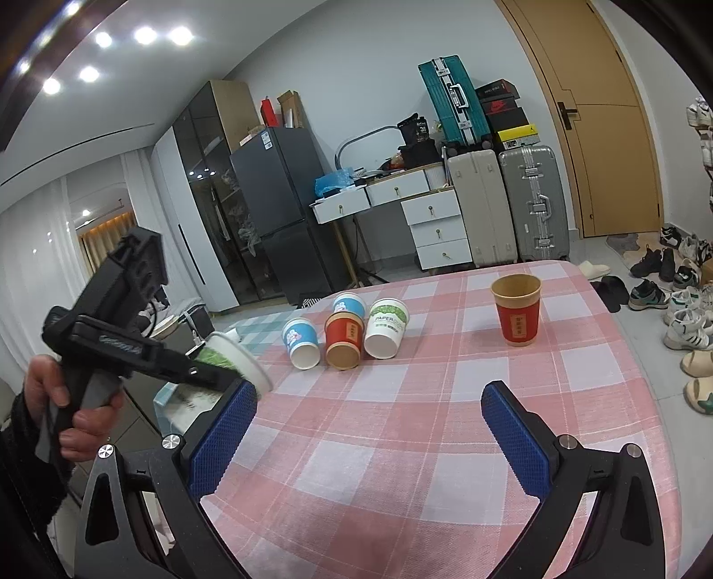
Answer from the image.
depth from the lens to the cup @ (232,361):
18cm
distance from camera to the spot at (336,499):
23cm
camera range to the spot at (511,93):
115cm
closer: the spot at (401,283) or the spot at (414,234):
the spot at (401,283)
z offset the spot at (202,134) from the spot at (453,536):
184cm
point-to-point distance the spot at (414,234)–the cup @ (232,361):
170cm
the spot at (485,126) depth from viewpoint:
127cm
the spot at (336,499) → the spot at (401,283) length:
57cm
